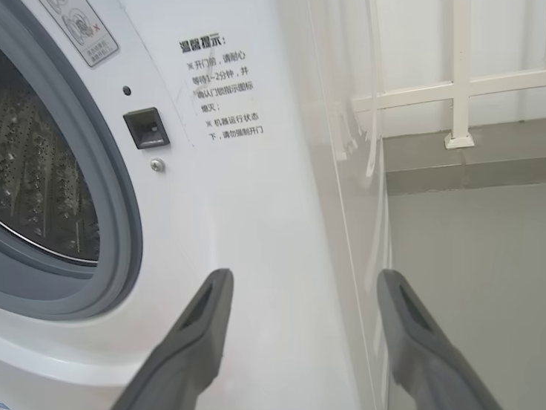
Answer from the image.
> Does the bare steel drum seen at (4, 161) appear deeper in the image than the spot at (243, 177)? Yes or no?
Yes
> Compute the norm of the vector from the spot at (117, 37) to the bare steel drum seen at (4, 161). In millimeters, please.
466 mm
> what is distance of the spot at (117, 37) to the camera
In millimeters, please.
182 mm
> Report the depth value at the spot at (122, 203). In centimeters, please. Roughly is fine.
24 cm
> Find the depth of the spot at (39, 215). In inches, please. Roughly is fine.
21 in
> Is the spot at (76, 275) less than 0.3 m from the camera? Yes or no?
No
